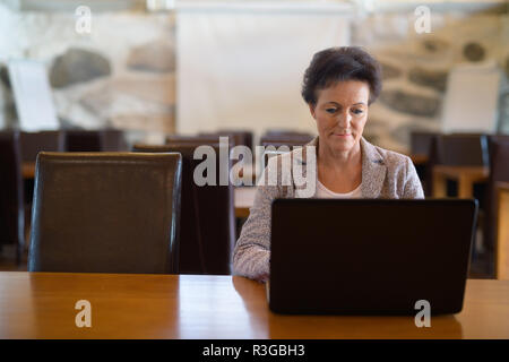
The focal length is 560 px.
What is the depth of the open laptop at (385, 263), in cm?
87.3
